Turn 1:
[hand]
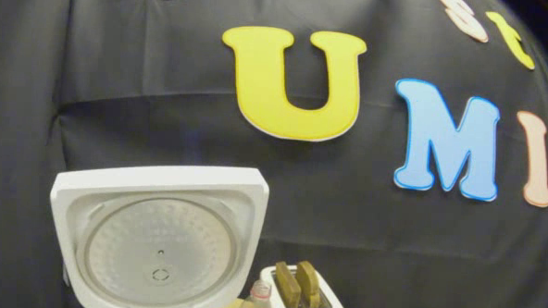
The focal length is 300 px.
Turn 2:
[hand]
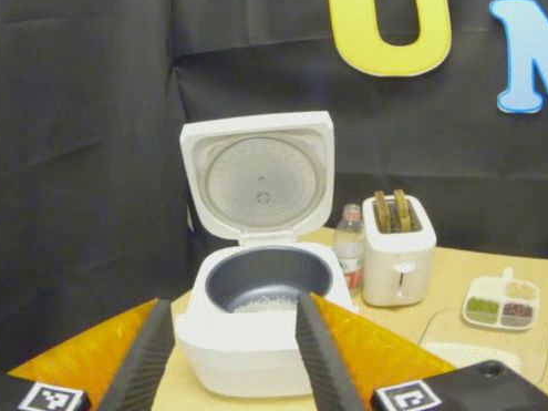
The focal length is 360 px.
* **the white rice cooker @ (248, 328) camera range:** 44.7 centimetres.
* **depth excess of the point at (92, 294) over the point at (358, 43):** 14.2 centimetres.
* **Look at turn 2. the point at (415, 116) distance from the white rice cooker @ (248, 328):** 68.7 centimetres.
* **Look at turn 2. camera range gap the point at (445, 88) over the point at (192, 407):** 26.2 centimetres.
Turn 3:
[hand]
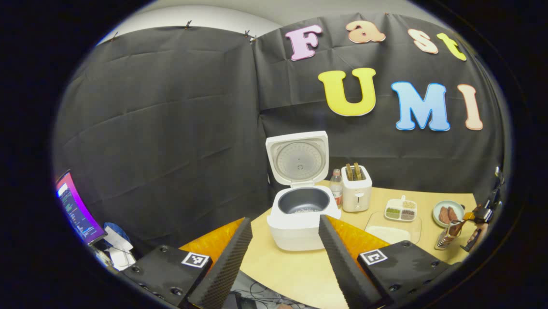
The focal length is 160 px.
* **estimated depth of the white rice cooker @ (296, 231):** 42.6 centimetres.
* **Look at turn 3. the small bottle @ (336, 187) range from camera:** 66.0 centimetres.
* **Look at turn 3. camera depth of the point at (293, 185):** 70.3 centimetres.
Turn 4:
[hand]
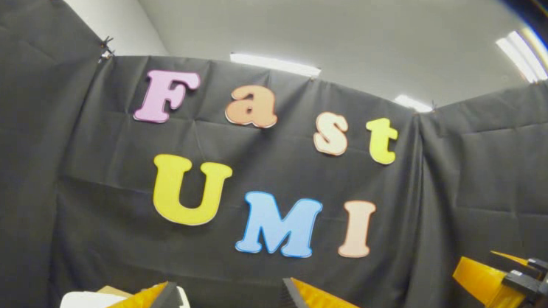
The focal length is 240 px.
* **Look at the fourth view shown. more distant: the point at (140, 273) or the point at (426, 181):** The point at (426, 181).
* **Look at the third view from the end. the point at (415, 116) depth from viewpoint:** 81.3 centimetres.
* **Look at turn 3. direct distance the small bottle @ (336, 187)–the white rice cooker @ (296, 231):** 33.8 centimetres.
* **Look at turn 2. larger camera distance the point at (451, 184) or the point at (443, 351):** The point at (451, 184).
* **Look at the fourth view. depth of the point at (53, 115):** 75.3 centimetres.
